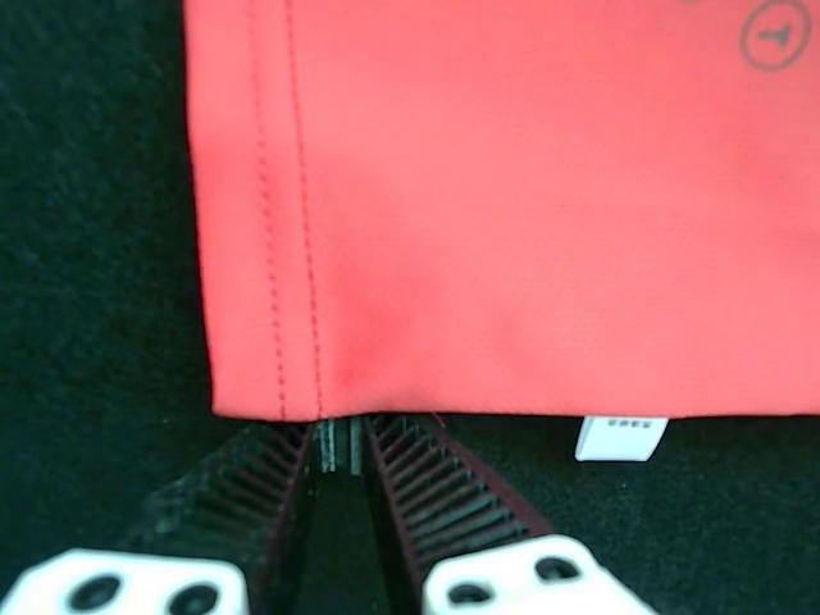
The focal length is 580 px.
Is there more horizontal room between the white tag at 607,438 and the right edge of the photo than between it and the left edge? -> no
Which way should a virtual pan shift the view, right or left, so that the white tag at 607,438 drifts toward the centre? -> right
